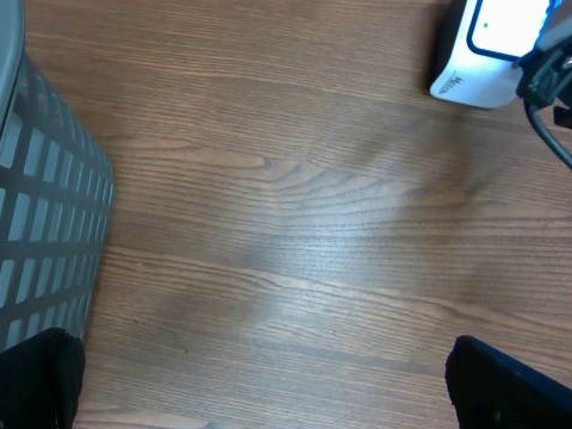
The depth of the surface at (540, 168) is 0.458 metres.
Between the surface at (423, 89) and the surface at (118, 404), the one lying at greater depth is the surface at (423, 89).
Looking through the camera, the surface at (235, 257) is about 0.413 metres away.
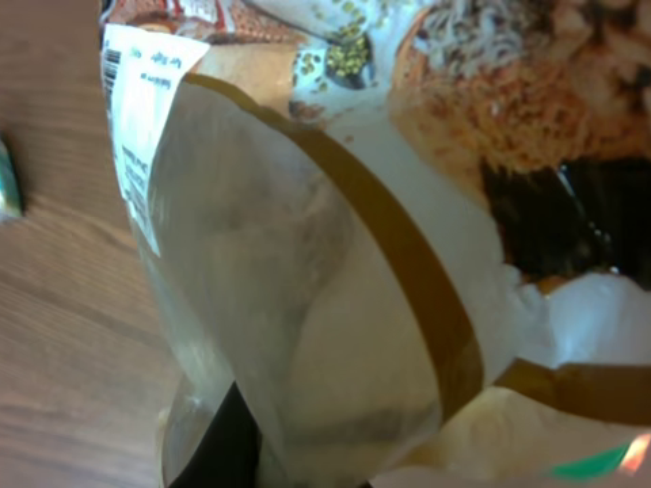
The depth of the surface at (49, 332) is 0.355 metres.
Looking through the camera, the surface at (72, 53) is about 0.361 metres away.
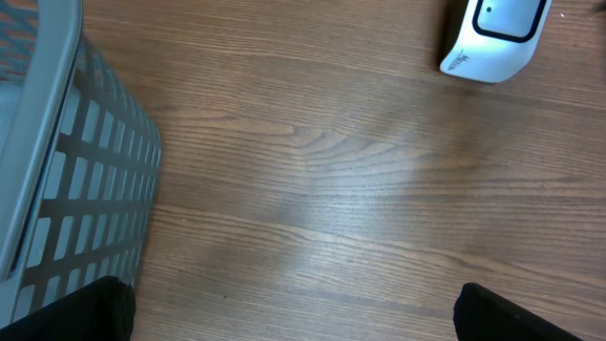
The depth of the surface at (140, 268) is 0.395 metres.
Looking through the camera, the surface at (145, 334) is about 0.387 metres away.
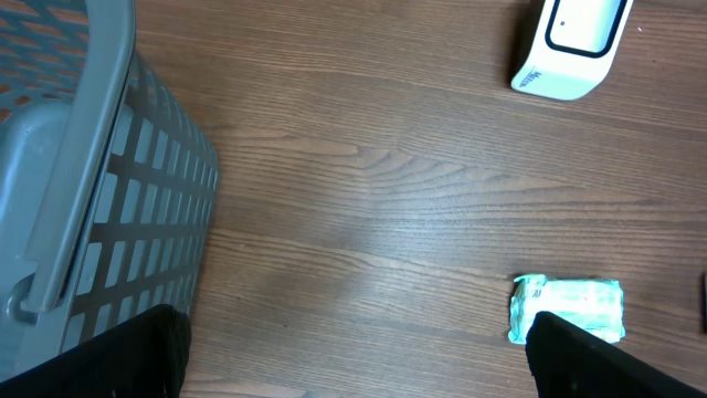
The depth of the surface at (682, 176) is 0.440 metres.
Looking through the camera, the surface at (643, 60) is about 0.452 metres away.
